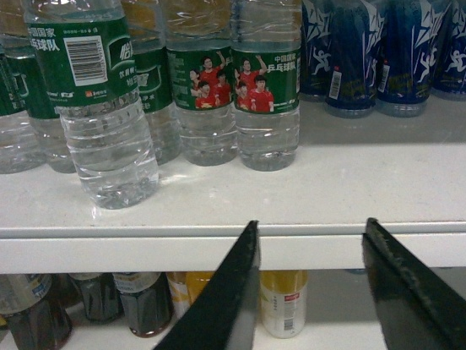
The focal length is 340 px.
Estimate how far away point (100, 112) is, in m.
0.239
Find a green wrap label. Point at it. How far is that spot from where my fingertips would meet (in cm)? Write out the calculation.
Where the fingertips would meet: at (304, 231), depth: about 10.1 cm
Green wrap label: at (85, 58), depth: about 21.8 cm
Ahead = object depth - fingertip depth = 21.8 - 10.1 = 11.7 cm
Right of the fingertips: about -13.1 cm
Down from the fingertips: about -8.5 cm
Straight-line distance = sqrt(ahead^2 + right^2 + down^2) = sqrt(11.7^2 + (-13.1)^2 + (-8.5)^2) = 19.5 cm
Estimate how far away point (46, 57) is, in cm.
21.3
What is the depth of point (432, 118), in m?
0.444
